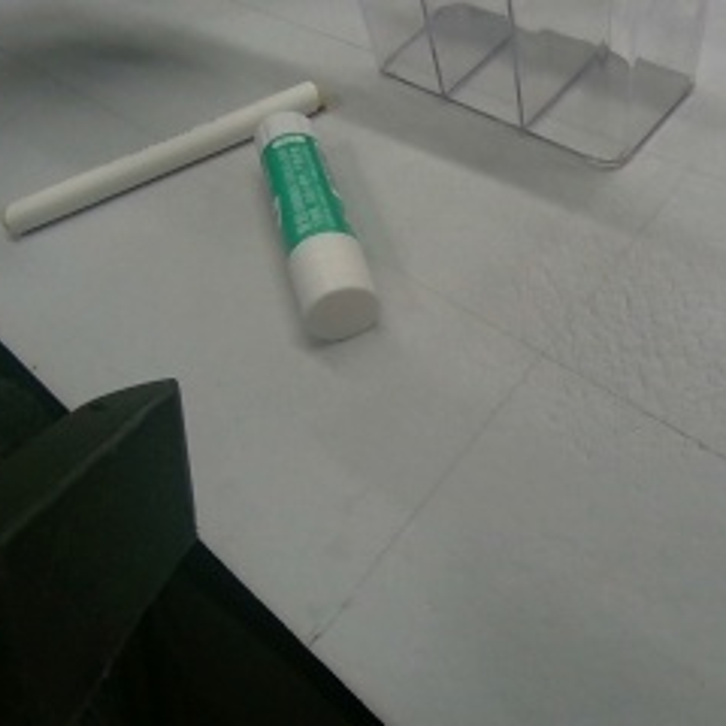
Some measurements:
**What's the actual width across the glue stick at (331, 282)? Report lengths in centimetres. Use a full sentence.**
The real-world width of the glue stick at (331, 282) is close to 2.2 centimeters.

